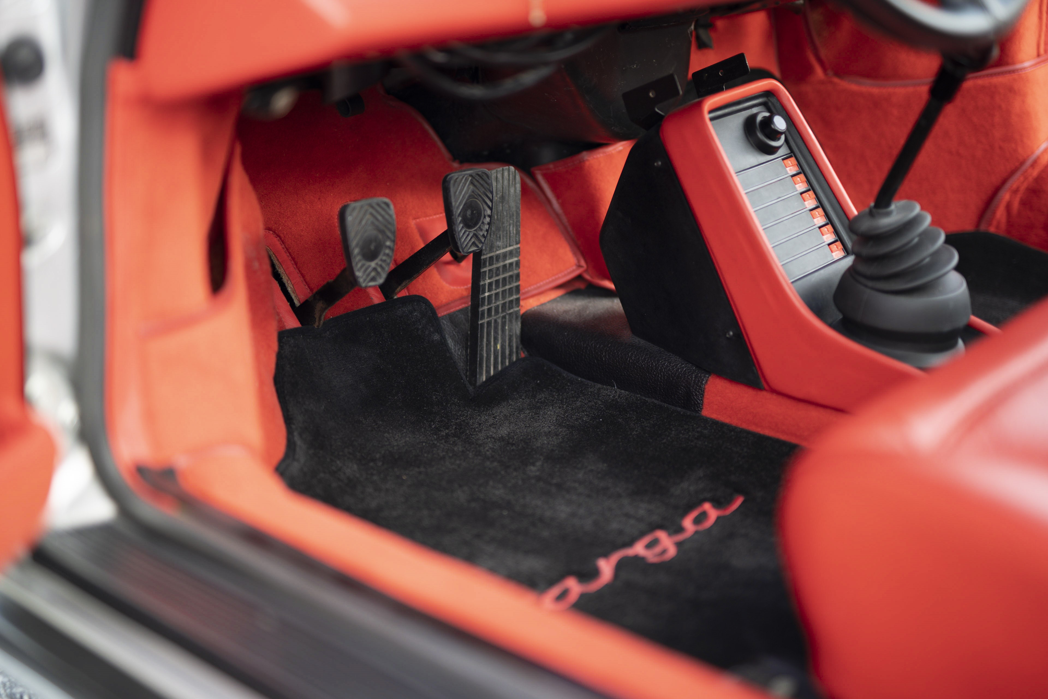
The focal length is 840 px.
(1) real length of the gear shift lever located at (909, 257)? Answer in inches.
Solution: around 10.4 in
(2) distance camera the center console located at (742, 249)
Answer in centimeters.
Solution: around 82.2 cm
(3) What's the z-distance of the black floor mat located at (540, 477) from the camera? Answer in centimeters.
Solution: around 82.5 cm
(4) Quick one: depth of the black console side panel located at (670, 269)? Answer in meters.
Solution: around 0.891 m
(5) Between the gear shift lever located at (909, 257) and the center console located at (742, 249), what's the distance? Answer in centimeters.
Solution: around 15.7 cm
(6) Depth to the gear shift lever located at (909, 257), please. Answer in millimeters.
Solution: around 719 mm
